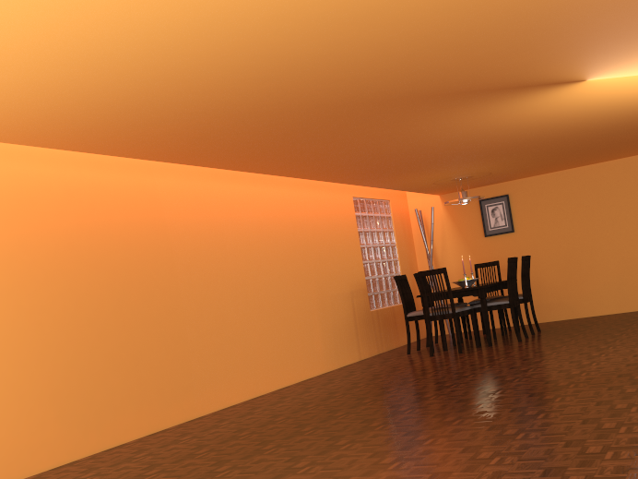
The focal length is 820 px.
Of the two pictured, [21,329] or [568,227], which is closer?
[21,329]

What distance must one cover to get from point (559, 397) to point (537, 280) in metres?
5.49

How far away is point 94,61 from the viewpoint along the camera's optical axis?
308 centimetres

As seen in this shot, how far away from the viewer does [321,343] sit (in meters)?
7.62

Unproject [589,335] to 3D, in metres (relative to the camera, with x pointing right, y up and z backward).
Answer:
(2.41, -0.86, -7.24)

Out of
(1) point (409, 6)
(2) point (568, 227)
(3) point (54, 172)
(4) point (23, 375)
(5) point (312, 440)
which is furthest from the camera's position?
(2) point (568, 227)

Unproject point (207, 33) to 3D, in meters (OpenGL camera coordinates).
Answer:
(-0.40, 0.73, -2.97)

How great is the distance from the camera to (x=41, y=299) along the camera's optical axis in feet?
15.4

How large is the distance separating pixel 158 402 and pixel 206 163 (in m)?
1.63

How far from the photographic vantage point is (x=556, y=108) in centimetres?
549

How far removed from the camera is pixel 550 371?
17.4 ft

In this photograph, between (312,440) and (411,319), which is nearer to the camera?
(312,440)

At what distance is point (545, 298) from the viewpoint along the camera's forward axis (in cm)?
956

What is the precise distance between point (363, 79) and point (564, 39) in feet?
3.09

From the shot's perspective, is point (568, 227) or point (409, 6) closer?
point (409, 6)

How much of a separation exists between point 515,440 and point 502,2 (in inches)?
69.2

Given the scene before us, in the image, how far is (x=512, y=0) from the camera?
3127 mm

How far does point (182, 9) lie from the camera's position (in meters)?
2.70

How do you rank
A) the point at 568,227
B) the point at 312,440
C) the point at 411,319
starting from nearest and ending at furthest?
the point at 312,440 < the point at 411,319 < the point at 568,227

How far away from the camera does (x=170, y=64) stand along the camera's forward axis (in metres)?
3.25

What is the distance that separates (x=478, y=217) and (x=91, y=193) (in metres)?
5.78

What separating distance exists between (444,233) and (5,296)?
6.53m

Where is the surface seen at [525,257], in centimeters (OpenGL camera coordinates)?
(208, -19, -823)
